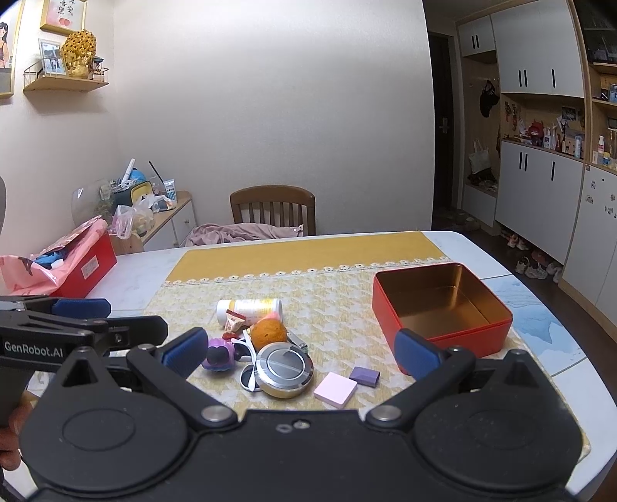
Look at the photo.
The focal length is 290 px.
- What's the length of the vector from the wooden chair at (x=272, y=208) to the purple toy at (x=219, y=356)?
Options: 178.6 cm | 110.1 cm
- 110.1 cm
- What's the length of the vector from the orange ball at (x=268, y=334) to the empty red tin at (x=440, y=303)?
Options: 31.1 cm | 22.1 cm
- 31.1 cm
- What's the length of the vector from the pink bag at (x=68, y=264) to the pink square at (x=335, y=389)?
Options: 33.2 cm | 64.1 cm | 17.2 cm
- 64.1 cm
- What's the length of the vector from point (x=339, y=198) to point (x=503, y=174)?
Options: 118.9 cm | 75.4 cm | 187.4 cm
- 187.4 cm
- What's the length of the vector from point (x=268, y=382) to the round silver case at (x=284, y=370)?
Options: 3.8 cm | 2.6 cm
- 2.6 cm
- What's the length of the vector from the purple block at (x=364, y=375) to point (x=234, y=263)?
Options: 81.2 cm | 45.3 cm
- 45.3 cm
